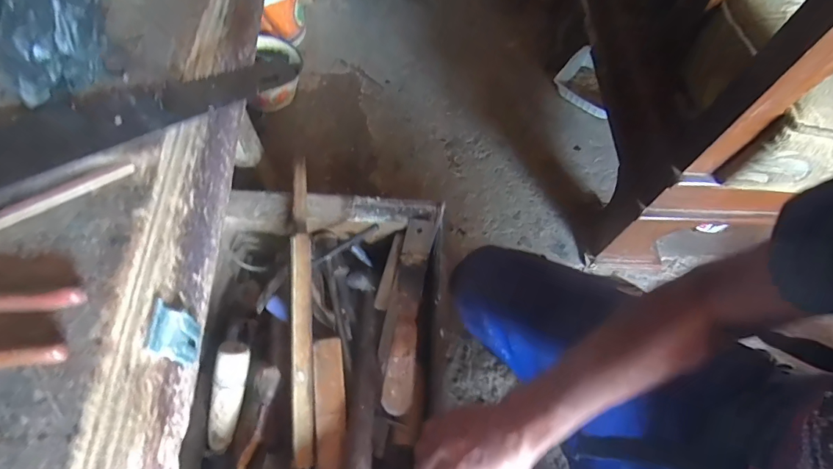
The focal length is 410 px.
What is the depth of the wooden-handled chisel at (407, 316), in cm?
53.4
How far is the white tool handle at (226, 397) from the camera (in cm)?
48.9
